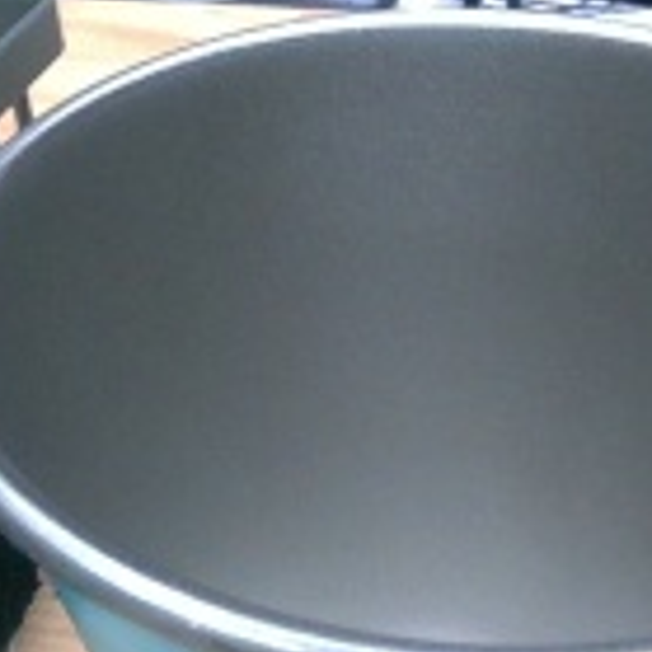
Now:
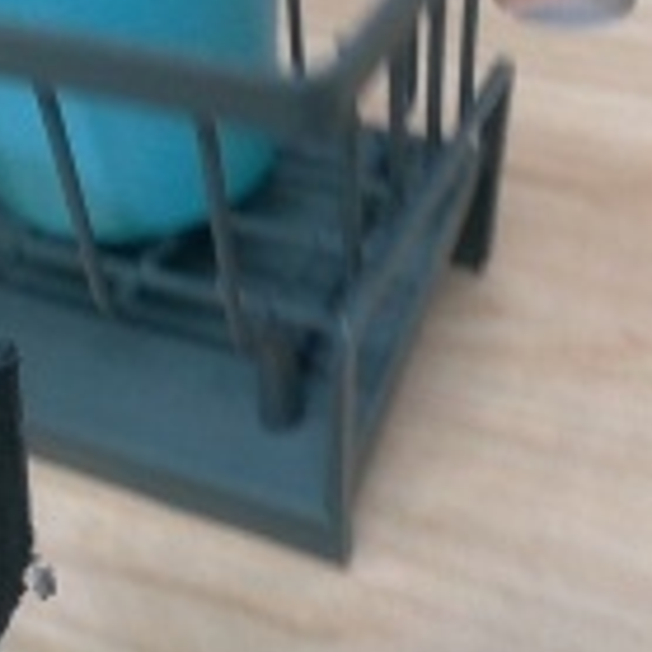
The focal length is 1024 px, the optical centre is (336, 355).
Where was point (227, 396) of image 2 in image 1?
out of view
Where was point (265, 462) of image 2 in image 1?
out of view
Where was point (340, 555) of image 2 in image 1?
out of view
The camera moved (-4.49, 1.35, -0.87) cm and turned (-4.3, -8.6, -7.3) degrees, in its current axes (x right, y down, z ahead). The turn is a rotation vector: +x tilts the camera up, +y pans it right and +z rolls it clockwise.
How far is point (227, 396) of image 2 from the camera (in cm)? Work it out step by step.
In image 1: out of view, so can't triangulate
Estimated depth ≈ 20.2 cm
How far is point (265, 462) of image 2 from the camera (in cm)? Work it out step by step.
In image 1: out of view, so can't triangulate
Estimated depth ≈ 19.3 cm
